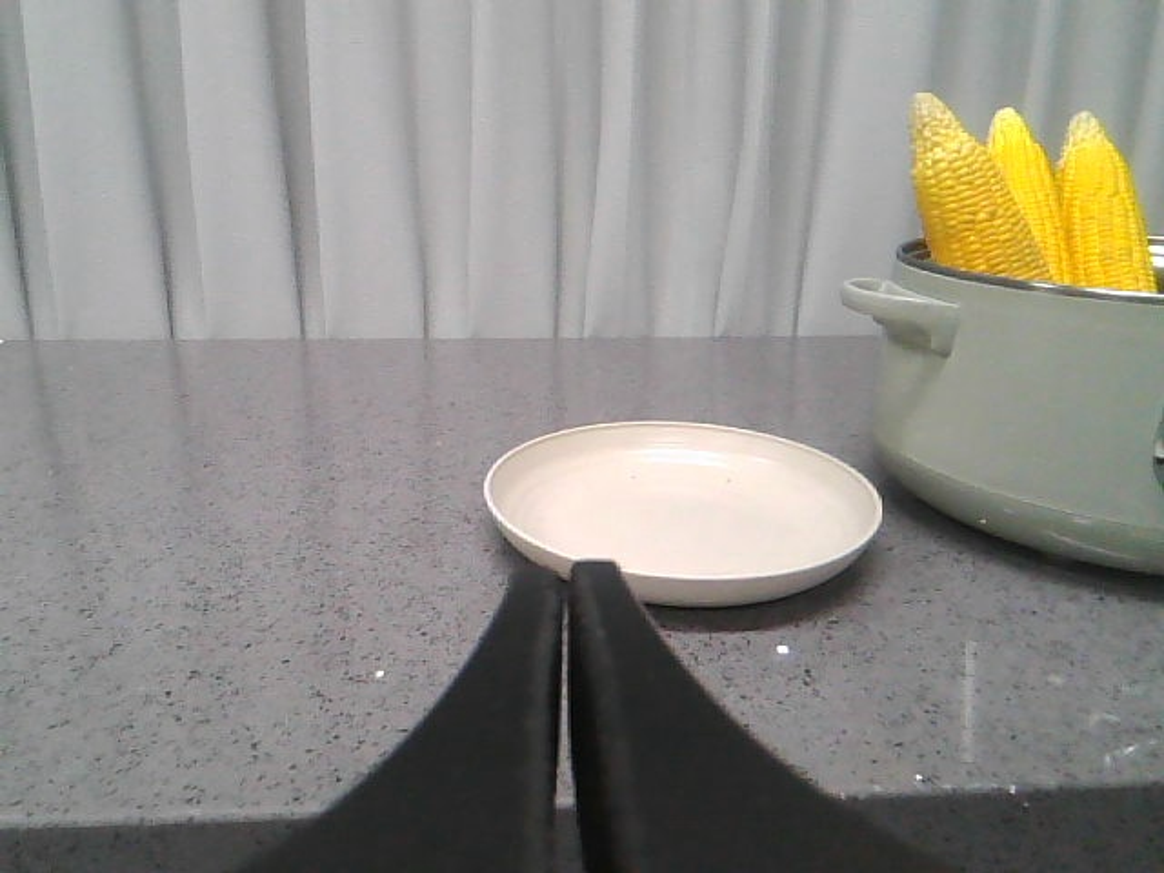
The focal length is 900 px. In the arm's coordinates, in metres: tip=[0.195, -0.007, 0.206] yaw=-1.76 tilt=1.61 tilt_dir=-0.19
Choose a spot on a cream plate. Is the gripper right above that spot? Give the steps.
Cream plate: pixel (713, 517)
Where the gripper would land: below the picture
Offset right in the picture: about 0.088 m
Offset up in the picture: about 0.317 m
Picture right, in the arm's axes = (cos(yaw), sin(yaw)) = (cos(-1.76), sin(-1.76)) = (-0.188, -0.982)
Picture up, in the arm's axes = (-sin(yaw), cos(yaw)) = (0.982, -0.188)
Move = offset right * picture right + offset up * picture up = 0.088 * (-0.188, -0.982) + 0.317 * (0.982, -0.188) = (0.295, -0.146) m
Goal = tip + move = (0.195, -0.007) + (0.295, -0.146) = (0.490, -0.153) m
Length of the move = sqrt(0.295^2 + (-0.146)^2) = 0.329 m
Lined up (within 0.02 m)? 0.329 >= 0.02, so no
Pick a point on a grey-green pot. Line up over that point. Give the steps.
Grey-green pot: pixel (1021, 419)
Where the gripper would land: below the picture
Offset right in the picture: about 0.216 m
Offset up in the picture: about 0.278 m
Picture right, in the arm's axes = (cos(yaw), sin(yaw)) = (cos(-1.76), sin(-1.76)) = (-0.188, -0.982)
Picture up, in the arm's axes = (-sin(yaw), cos(yaw)) = (0.982, -0.188)
Move = offset right * picture right + offset up * picture up = 0.216 * (-0.188, -0.982) + 0.278 * (0.982, -0.188) = (0.232, -0.264) m
Goal = tip + move = (0.195, -0.007) + (0.232, -0.264) = (0.427, -0.271) m
Length of the move = sqrt(0.232^2 + (-0.264)^2) = 0.351 m
Lined up before the move (within 0.02 m)? 0.351 >= 0.02, so no
